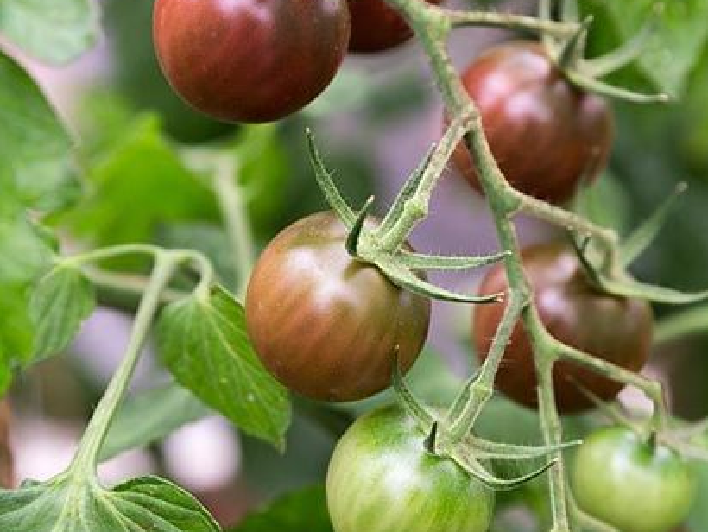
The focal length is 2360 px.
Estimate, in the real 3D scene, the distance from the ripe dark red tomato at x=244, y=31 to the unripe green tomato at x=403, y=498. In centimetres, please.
about 7 centimetres
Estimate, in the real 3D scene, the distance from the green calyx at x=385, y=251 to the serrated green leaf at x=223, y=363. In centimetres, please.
about 6 centimetres
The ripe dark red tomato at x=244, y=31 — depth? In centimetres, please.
about 36 centimetres
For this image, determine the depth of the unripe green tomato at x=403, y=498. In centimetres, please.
about 35 centimetres
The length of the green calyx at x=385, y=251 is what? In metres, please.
about 0.04 metres
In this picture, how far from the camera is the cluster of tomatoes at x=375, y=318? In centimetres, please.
about 35 centimetres
